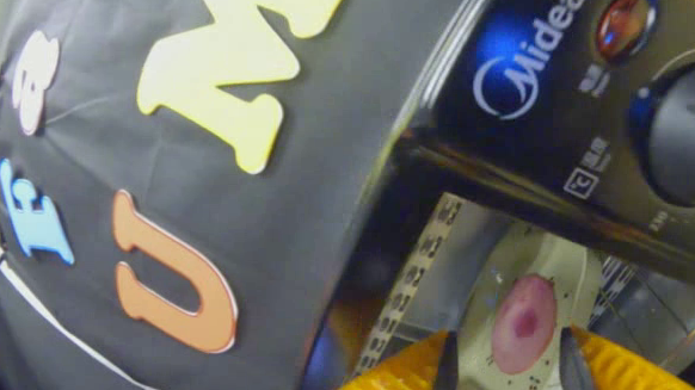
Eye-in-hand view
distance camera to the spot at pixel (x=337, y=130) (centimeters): 50
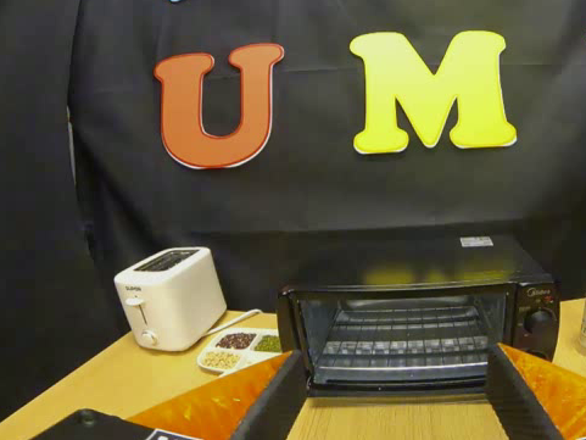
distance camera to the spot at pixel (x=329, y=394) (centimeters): 48
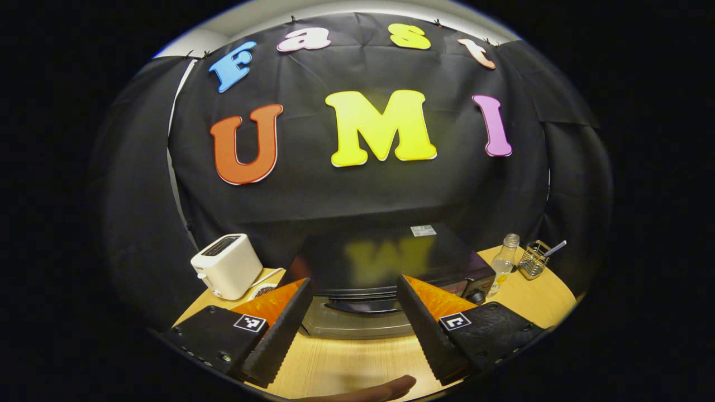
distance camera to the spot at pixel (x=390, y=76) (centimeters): 46
